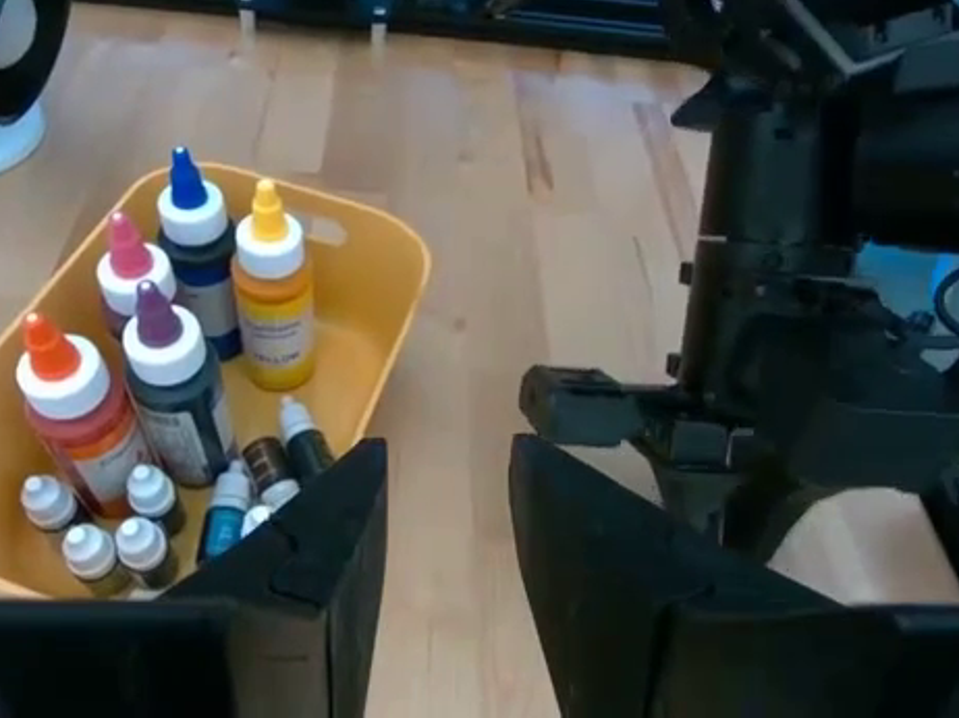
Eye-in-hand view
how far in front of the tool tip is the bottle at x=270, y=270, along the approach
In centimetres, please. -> 17.6 cm or so.
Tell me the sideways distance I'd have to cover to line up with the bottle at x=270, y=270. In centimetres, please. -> About 6.2 cm to the left, I think.
